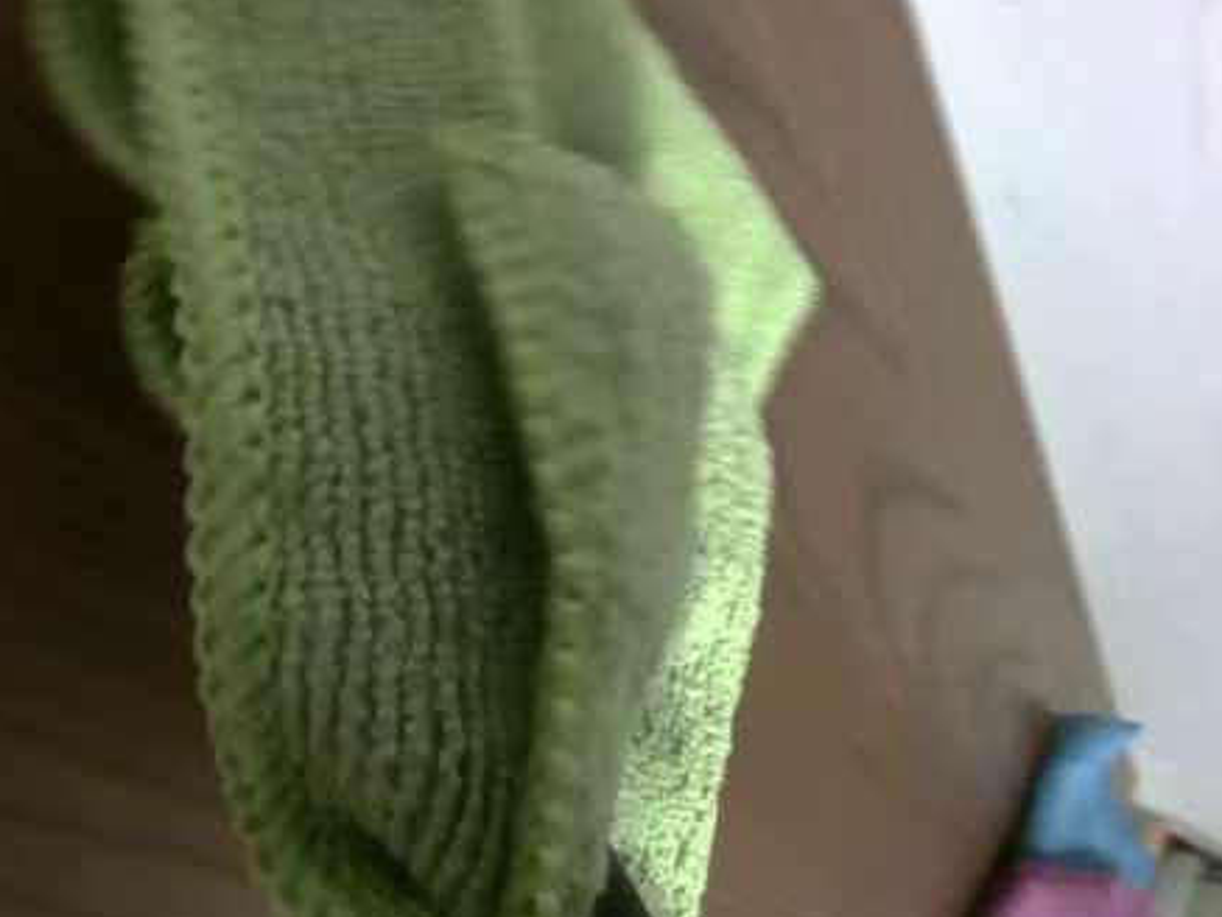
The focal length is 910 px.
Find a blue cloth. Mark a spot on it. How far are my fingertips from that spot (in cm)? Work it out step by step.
Where the fingertips would meet: pixel (481, 820), depth ≈ 9.5 cm
Blue cloth: pixel (1083, 837), depth ≈ 56.5 cm
Forward = object depth - fingertip depth = 56.5 - 9.5 = 47.0 cm
Right of the fingertips ≈ 37.3 cm
Down from the fingertips ≈ 17.9 cm
Distance = √(forward² + right² + down²) = √(47.0² + 37.3² + 17.9²) = 62.6 cm
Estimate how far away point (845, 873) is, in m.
0.380
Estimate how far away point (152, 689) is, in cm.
13.9
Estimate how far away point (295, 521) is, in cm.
7.4
